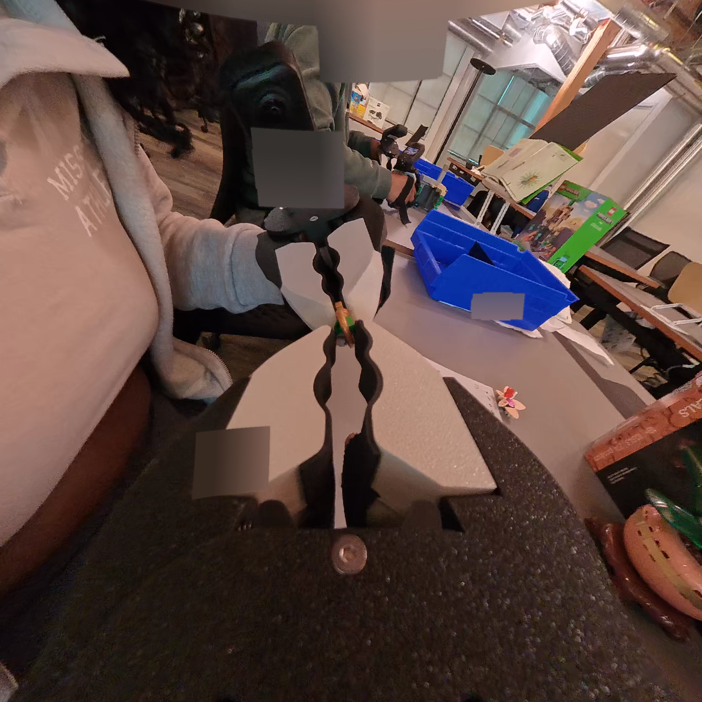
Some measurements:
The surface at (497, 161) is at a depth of 1168 mm.
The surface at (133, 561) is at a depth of 52 mm.
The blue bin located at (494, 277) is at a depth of 534 mm.
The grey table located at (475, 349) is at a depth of 496 mm.
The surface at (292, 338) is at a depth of 435 mm.
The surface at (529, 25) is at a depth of 4325 mm.
